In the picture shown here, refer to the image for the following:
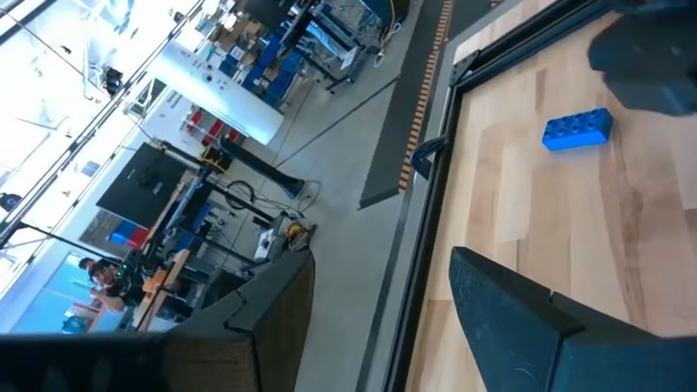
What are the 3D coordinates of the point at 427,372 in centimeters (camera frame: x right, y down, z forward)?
(8.6, 19.6, 39.6)

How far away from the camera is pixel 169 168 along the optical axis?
112.66 inches

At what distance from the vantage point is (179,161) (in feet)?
9.585

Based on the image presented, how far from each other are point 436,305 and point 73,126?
5177 millimetres

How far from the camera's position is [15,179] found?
3836mm

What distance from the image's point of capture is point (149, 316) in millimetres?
2408

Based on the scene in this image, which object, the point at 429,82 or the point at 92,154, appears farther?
the point at 92,154

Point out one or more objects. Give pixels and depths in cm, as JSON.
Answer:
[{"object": "loose blue block", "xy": [576, 129], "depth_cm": 38.6}]

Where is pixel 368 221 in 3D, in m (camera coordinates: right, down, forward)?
(0.112, 0.146, 2.334)

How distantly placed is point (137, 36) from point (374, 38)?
300.7 cm

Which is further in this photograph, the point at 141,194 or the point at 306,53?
the point at 306,53

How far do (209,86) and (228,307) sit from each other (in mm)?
5215

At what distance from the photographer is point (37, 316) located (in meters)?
3.722

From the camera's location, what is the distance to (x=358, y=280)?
2.085 m

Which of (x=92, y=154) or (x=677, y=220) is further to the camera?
(x=92, y=154)

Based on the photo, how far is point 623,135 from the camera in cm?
36.0

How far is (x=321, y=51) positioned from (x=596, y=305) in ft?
15.663

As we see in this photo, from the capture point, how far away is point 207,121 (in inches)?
199.39
